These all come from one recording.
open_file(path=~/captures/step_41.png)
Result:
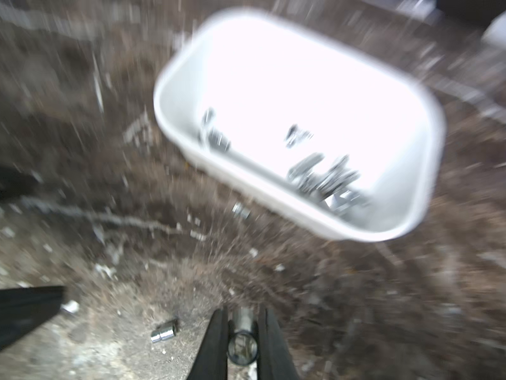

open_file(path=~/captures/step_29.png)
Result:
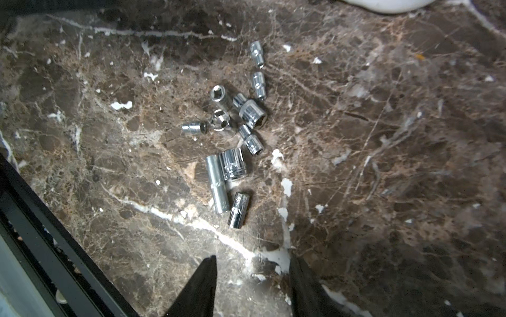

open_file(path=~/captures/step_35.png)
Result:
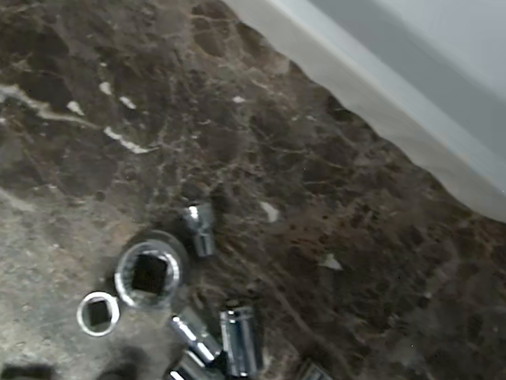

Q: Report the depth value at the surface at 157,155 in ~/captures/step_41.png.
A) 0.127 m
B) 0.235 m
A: B
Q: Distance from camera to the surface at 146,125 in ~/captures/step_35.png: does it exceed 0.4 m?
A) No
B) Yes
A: A
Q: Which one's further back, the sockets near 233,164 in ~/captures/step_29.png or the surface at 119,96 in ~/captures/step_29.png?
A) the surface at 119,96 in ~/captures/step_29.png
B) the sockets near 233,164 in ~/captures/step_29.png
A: A
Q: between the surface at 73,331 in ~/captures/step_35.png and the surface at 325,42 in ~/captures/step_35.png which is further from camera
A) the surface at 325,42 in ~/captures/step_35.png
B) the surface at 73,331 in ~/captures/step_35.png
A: B
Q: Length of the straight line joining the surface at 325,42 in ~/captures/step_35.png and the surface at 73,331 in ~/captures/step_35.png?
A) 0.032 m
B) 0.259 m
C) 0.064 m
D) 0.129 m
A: D
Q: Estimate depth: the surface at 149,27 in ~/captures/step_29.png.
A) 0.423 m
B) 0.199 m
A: B
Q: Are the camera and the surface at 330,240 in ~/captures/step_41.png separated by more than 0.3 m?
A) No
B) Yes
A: A
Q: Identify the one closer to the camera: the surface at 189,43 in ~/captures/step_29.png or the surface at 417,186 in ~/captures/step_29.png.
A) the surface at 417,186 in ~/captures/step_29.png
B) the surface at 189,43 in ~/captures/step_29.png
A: A
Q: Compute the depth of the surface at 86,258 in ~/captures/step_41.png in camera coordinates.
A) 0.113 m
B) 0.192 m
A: B
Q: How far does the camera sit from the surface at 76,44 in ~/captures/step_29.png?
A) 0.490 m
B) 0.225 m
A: B
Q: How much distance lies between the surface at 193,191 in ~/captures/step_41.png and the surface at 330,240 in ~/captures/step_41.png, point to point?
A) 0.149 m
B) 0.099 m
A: A
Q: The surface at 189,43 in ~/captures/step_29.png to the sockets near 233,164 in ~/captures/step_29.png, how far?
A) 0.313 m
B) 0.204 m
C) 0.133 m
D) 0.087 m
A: C
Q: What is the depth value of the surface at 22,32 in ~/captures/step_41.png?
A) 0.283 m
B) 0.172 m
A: A
